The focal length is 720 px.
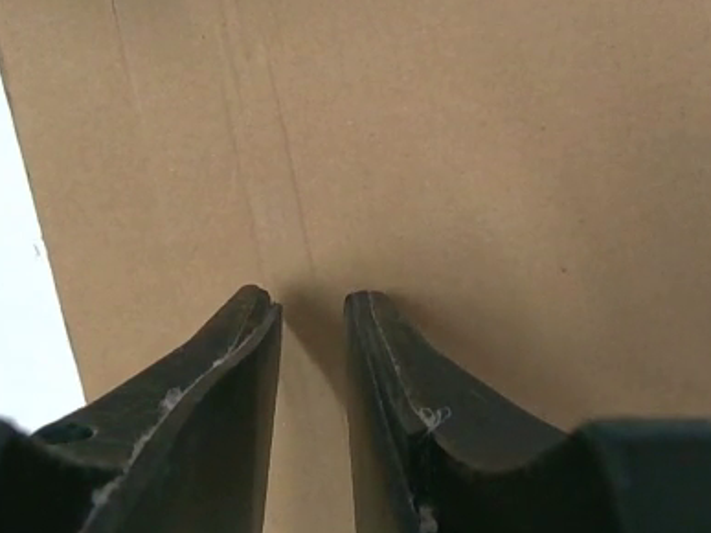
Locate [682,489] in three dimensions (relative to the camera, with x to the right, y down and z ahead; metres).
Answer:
(0.014, 0.010, 0.033)

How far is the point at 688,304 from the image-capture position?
0.454 ft

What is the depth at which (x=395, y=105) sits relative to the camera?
145 mm

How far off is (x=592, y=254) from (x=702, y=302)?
21mm

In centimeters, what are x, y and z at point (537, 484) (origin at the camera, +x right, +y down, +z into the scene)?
(0.9, 1.0, 3.6)

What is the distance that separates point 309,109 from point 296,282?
0.125ft

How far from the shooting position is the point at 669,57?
0.424 feet

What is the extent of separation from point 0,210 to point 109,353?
111mm

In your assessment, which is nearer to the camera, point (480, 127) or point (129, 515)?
point (129, 515)

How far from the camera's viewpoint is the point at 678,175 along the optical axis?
0.438ft

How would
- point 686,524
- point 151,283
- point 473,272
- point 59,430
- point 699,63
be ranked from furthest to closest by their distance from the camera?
point 151,283 > point 473,272 > point 699,63 > point 59,430 > point 686,524

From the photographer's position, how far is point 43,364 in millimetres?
265

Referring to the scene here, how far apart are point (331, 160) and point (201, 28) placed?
42mm

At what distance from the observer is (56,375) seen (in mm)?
263

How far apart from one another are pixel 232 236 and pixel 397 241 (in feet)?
0.125

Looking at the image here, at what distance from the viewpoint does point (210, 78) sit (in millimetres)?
156

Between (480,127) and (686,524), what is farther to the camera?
(480,127)

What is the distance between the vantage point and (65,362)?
25.9cm

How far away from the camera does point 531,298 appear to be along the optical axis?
0.482 feet

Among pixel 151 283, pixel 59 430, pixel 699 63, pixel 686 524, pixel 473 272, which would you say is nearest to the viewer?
pixel 686 524

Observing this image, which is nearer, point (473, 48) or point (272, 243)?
point (473, 48)

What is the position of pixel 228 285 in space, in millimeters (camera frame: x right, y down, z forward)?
(-29, 4, 165)

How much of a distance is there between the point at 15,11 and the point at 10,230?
11.3 cm
